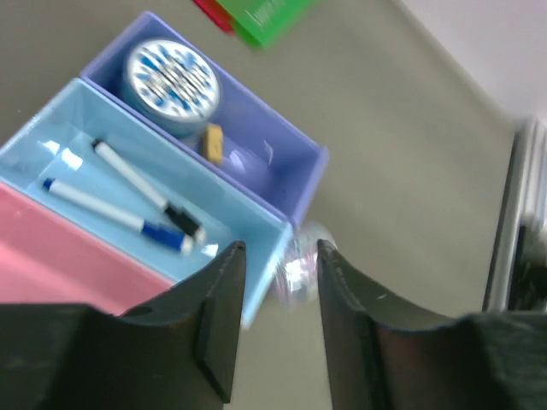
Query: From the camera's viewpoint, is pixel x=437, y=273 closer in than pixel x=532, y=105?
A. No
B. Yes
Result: B. Yes
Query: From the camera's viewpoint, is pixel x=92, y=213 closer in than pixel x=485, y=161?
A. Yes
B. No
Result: A. Yes
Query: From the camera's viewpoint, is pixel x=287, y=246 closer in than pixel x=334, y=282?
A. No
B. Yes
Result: A. No
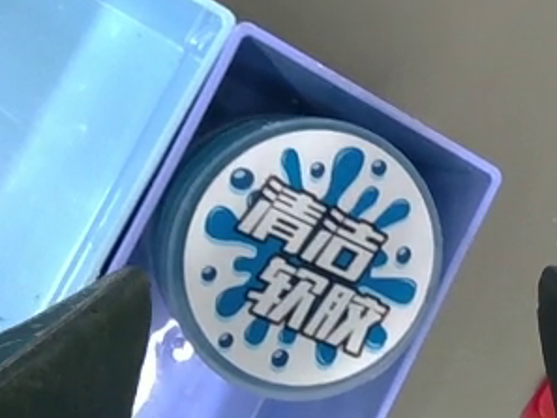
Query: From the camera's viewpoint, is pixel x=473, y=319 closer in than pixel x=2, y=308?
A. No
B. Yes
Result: A. No
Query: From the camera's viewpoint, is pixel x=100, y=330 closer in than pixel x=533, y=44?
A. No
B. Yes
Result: B. Yes
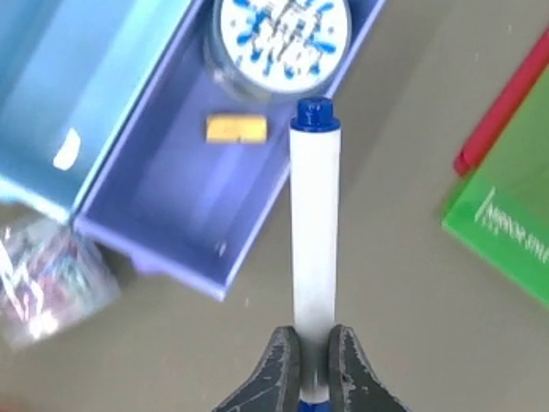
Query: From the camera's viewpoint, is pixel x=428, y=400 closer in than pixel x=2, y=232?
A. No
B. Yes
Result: A. No
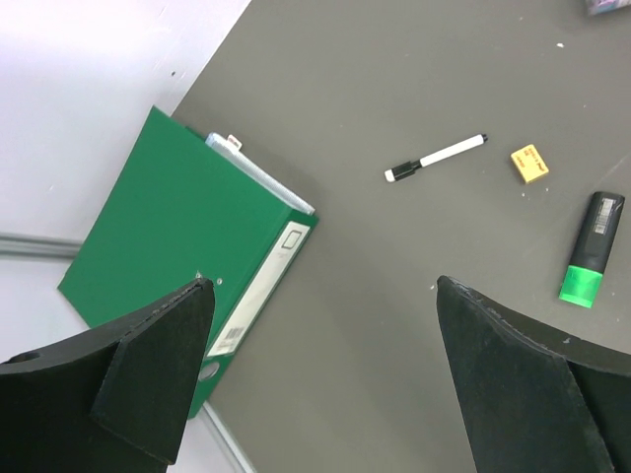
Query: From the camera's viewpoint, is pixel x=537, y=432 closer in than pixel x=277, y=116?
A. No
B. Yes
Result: B. Yes
